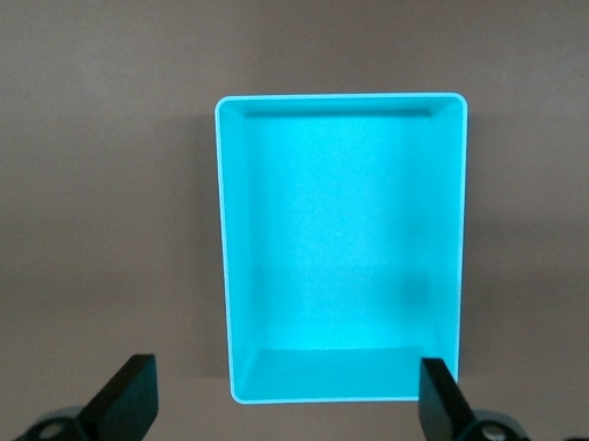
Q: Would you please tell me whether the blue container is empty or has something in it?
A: The blue container is empty.
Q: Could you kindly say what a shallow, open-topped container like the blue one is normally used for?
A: It is normally used for holding, sorting or carrying small items.
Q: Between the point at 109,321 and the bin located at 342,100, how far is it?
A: 39.3 cm
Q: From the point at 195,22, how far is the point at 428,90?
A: 27.2 cm
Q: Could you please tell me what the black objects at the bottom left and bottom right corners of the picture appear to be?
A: They appear to be the fingers of a gripper.
